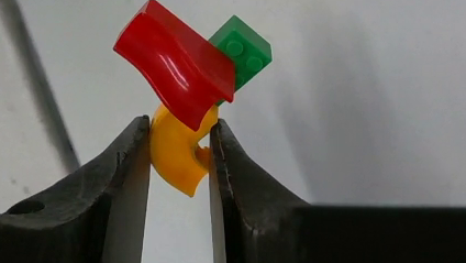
width of the red lego seen at [185, 69]: 2.0 centimeters.
the red lego seen at [185, 69] major axis length: 3.2 centimeters.
the red lego seen at [185, 69] depth (from camera): 11.6 centimeters.
estimated depth of the green brick seen at [236, 40]: 12.6 centimeters.
